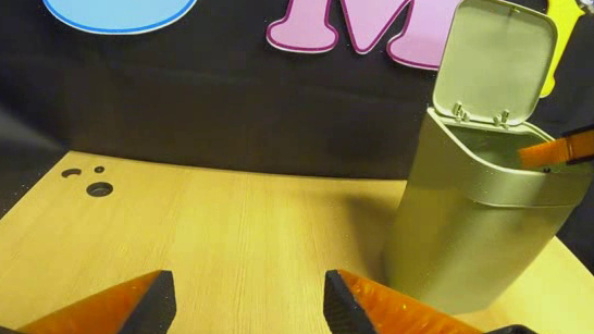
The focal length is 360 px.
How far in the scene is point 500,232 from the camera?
325 mm

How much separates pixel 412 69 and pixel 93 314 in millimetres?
584

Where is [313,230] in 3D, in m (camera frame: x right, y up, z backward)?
(0.030, -0.120, -0.574)

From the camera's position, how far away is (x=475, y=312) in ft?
1.396

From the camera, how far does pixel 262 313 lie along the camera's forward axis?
40.7cm

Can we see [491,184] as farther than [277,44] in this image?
No

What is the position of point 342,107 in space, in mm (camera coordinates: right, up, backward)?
(80, 116, -595)

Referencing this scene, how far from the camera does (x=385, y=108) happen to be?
60.1 centimetres

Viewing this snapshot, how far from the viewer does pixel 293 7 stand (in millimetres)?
468

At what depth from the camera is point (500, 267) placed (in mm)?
360

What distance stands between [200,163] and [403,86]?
1.357 feet

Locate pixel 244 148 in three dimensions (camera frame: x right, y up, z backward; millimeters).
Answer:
(-98, 38, -641)

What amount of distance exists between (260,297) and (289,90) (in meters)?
0.368

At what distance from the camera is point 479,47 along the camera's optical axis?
1.350ft

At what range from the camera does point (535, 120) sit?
66.7 cm

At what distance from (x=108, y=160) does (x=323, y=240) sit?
468 mm

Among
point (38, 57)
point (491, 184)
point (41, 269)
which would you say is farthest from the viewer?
point (38, 57)

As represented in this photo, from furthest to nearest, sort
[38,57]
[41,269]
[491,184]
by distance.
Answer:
[38,57]
[41,269]
[491,184]

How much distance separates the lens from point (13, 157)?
558 millimetres

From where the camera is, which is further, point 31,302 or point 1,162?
point 1,162

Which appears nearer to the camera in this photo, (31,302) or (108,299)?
(108,299)

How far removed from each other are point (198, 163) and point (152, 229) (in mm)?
200

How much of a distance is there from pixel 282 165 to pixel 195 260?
0.926 feet
